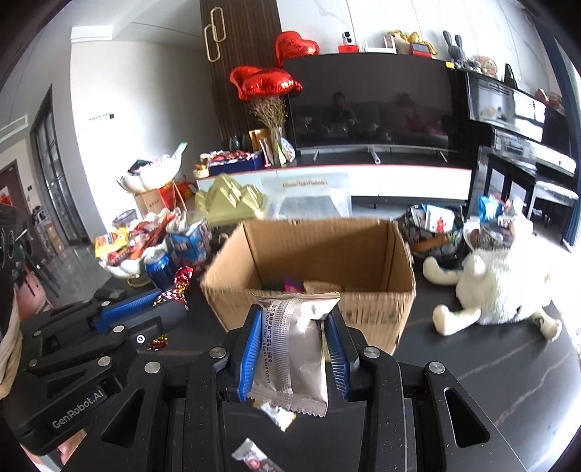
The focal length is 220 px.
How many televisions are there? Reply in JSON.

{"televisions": 1}

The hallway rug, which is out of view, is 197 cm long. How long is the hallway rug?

The hallway rug is 197 cm long.

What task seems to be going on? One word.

Packing

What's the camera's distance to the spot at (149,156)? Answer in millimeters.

2104 mm.

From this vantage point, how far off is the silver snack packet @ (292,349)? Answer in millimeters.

99 mm.

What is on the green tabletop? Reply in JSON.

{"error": "the tabletop is not green", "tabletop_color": "black"}

